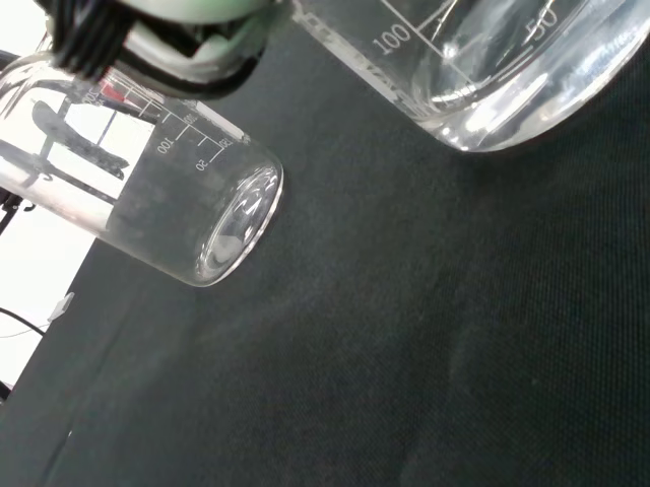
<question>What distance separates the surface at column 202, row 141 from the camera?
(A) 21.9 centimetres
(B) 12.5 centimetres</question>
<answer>A</answer>
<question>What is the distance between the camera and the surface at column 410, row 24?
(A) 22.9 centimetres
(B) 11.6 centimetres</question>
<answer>B</answer>
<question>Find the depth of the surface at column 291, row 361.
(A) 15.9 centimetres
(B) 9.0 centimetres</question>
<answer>A</answer>
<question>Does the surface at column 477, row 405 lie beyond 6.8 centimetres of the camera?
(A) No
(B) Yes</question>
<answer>B</answer>
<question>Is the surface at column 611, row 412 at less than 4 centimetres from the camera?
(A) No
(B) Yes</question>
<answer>A</answer>
